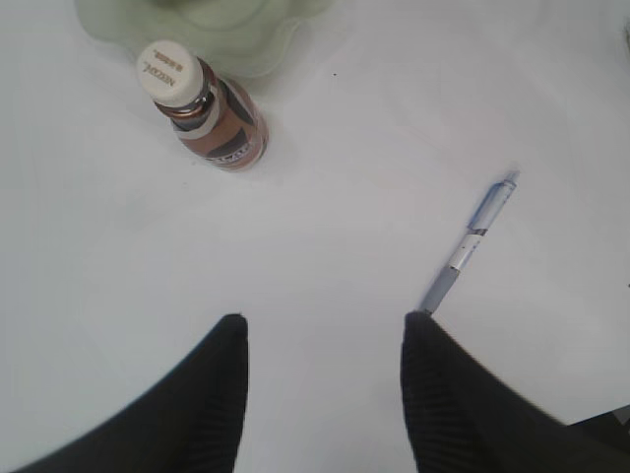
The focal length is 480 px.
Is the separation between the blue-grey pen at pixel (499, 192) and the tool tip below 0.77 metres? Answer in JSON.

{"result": true}

